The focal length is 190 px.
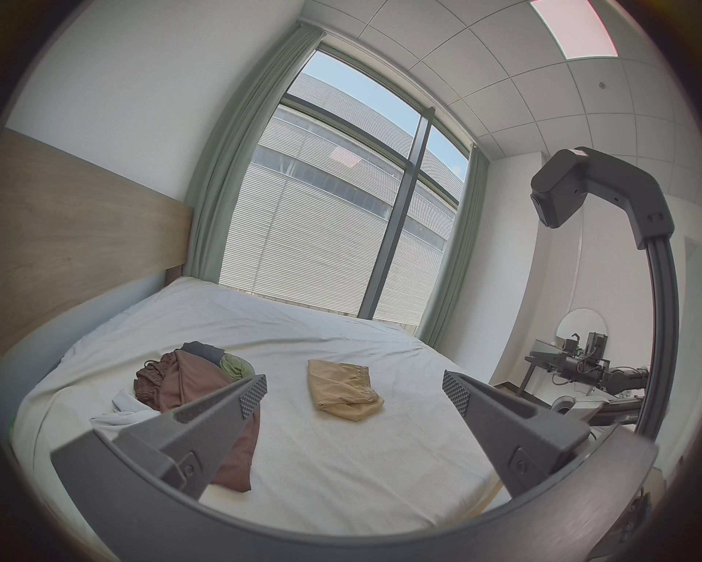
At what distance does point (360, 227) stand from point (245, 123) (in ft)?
4.191

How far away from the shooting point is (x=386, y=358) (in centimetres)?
102.9

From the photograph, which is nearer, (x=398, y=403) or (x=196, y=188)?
(x=398, y=403)

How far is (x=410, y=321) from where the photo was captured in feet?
6.876

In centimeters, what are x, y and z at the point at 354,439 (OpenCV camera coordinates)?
(1.0, 42.7, 42.0)

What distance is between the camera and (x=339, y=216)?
1.631 metres

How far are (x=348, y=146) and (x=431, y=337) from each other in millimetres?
2240

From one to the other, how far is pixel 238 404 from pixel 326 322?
4.177 ft

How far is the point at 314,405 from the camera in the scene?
509mm

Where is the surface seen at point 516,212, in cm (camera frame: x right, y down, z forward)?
(195.0, -81.5, 171.6)

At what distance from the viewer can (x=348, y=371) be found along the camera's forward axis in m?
0.702

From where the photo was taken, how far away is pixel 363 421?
0.499 m

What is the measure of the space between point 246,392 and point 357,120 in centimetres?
214.5

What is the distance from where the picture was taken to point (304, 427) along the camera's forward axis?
1.355 feet

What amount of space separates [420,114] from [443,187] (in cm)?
95.8

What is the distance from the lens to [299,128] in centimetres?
131.6

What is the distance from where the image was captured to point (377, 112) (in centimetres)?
154.7

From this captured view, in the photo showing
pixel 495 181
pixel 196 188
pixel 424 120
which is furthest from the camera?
pixel 495 181

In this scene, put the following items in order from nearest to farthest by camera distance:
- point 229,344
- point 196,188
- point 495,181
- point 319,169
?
1. point 229,344
2. point 196,188
3. point 319,169
4. point 495,181

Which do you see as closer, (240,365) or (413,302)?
(240,365)

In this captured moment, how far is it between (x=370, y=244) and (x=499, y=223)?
1.662m

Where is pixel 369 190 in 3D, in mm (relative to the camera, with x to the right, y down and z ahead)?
(175, -878, 1709)

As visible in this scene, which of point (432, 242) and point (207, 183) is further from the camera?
point (432, 242)
